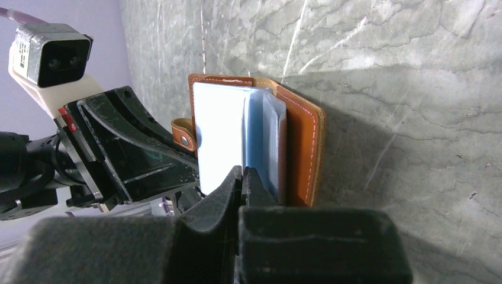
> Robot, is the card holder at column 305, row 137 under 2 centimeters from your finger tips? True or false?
False.
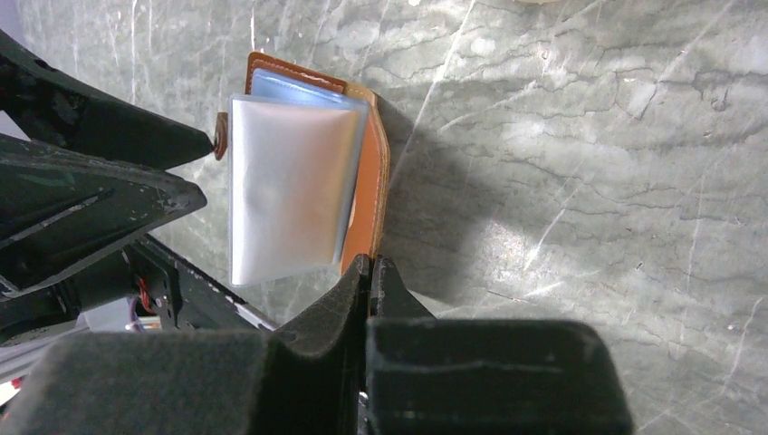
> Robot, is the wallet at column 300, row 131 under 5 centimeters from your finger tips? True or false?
False.
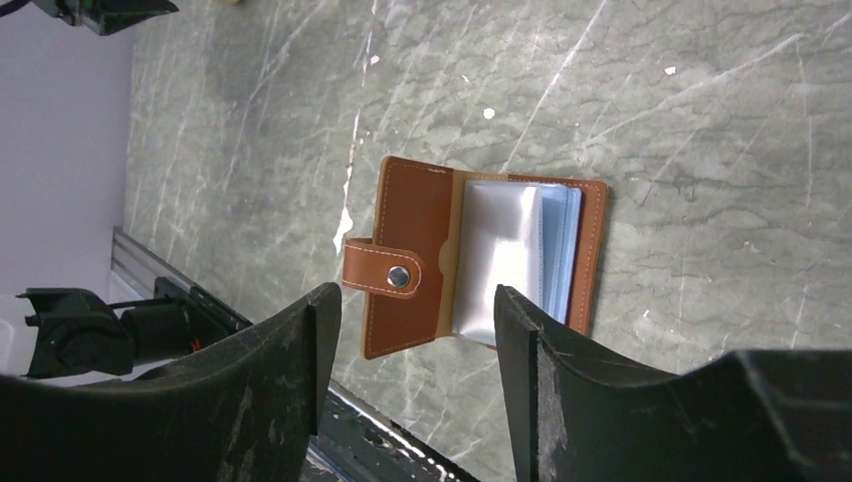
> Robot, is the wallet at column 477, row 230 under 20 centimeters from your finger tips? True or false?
True.
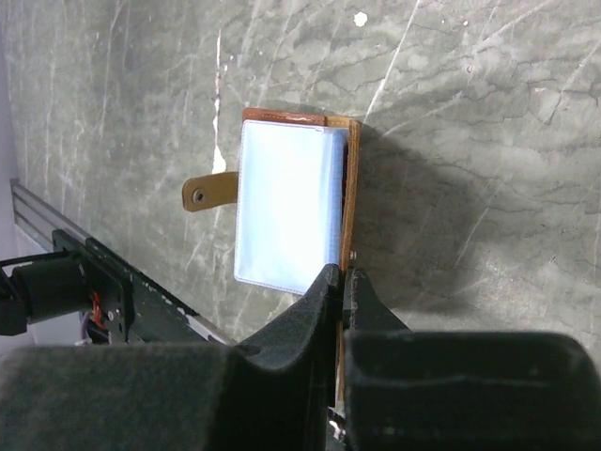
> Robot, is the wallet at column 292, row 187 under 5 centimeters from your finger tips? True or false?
False.
